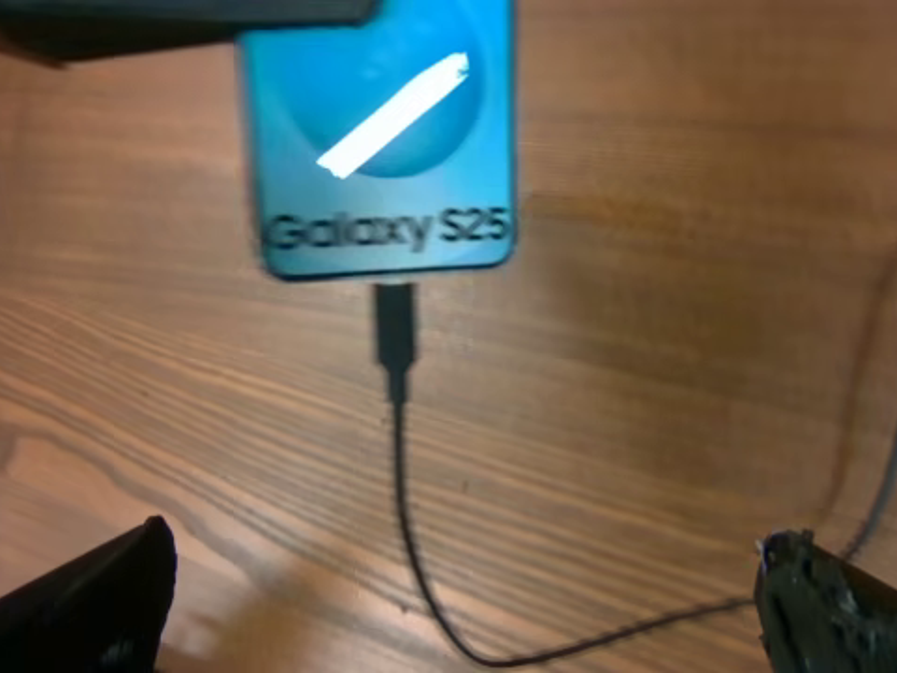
Do we move right or left to line up with the phone at <380, 101>?
Answer:
Left!
After going 6 inches forward, am I still short of the phone at <380, 101>? (yes/no)
Answer:
no
End effector frame, image vertical: up or down toward the phone at <380, 101>?
Answer:
It has to go up to point at the phone at <380, 101>.
